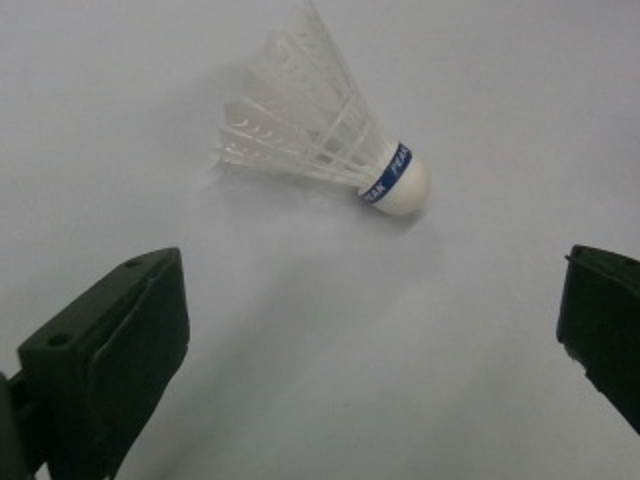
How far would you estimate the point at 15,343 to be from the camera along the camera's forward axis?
129mm

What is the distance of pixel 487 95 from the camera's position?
23.4cm

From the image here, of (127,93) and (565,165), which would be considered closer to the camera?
(127,93)

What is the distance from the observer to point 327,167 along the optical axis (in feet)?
0.516

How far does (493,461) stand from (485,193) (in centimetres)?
11.2

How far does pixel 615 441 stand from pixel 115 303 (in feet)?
0.574

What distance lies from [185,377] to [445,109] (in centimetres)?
17.4

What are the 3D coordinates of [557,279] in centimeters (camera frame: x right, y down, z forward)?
(10.2, 1.7, 18.4)

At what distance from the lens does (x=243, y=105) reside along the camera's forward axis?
0.135 meters

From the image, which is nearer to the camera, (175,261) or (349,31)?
(175,261)

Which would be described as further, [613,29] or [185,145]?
[613,29]

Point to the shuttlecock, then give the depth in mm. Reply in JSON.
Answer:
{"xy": [327, 141], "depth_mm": 150}

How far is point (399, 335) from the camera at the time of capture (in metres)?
0.156

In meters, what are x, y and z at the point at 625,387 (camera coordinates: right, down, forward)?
(0.047, 0.023, 0.066)

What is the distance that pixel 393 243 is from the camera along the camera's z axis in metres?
0.174

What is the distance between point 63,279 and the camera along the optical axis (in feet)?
0.462

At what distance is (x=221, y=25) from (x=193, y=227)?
11.5 cm

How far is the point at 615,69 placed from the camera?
274 mm
